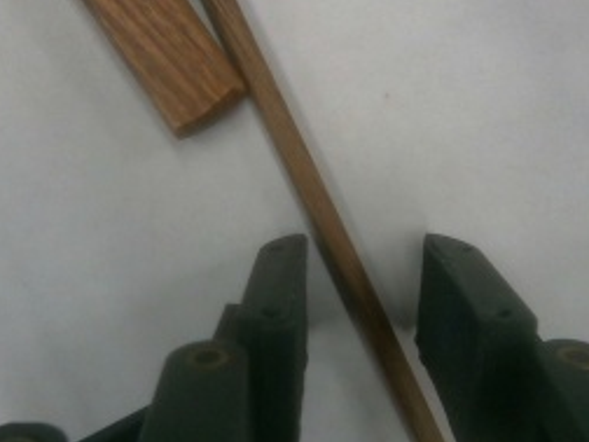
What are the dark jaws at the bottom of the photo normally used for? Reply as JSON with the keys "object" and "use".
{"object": "gripper jaws", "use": "grasping and holding objects"}
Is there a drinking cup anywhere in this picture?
No, there is no drinking cup in view.
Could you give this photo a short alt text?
Dark gripper jaws over brown wooden pieces
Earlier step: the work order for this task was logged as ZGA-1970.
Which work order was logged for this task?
The work order was logged as ZGA-1970.
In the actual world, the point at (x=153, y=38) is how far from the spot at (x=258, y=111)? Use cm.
Approximately 2.4 cm.
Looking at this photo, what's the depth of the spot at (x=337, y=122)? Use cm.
Approximately 10.7 cm.
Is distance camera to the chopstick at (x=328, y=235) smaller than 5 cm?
Nope.
